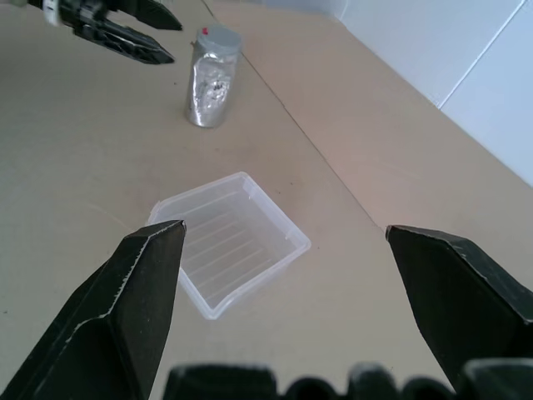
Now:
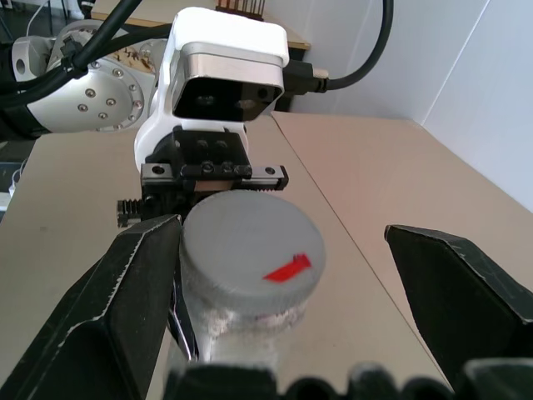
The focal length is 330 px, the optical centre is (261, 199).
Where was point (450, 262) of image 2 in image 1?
on the gripper
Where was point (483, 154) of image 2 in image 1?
[388, 45]
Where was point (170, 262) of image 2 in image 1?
on the gripper
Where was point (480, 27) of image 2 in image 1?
out of view
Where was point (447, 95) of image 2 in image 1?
out of view
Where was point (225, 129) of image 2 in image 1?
out of view
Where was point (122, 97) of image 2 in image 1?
out of view
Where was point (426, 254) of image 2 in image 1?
on the gripper
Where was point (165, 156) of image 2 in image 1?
out of view
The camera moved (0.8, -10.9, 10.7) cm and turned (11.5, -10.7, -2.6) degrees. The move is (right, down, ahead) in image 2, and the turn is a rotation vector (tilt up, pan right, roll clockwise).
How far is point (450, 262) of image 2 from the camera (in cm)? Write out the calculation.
Same point in image 1: it moves with the camera, so can't triangulate
Estimated depth ≈ 7.3 cm
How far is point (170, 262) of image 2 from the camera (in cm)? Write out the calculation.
Same point in image 1: it moves with the camera, so can't triangulate
Estimated depth ≈ 8.8 cm
